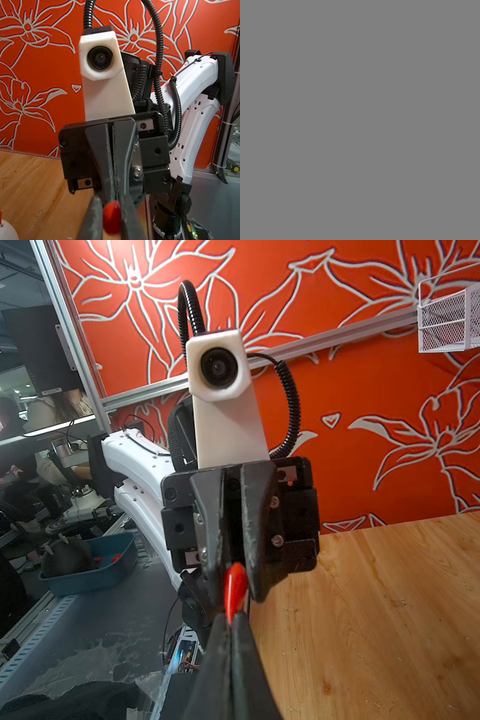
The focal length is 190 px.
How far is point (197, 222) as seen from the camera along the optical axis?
1.843ft

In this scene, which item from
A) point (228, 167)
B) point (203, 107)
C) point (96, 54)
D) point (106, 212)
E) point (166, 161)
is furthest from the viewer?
point (228, 167)

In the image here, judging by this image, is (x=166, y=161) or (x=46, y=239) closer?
(x=166, y=161)

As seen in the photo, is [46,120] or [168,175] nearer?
[168,175]

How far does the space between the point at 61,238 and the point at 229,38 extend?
767 millimetres

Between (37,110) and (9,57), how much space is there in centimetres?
22.9

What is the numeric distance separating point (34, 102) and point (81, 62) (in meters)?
0.715

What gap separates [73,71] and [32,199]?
435mm

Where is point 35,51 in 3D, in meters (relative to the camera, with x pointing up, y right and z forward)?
(0.257, -0.339, 0.725)

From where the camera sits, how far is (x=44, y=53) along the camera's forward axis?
2.376 ft

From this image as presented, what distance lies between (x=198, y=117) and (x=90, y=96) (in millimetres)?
306

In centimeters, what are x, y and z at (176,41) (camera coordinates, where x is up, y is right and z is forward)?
(27.0, 20.6, 68.5)

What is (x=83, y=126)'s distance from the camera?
172 millimetres

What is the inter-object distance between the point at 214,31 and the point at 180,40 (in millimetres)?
120

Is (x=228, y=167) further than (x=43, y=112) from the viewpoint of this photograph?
Yes

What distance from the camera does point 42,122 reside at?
2.664 feet

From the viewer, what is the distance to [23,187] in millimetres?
591

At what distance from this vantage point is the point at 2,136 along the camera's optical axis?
0.843 meters

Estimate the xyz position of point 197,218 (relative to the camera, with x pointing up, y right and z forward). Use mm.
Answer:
(-251, 211, 579)

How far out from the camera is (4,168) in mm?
660

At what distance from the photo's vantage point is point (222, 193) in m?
0.692

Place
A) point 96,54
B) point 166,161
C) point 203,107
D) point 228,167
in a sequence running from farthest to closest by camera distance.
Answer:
point 228,167, point 203,107, point 166,161, point 96,54

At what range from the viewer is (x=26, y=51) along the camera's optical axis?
2.385ft
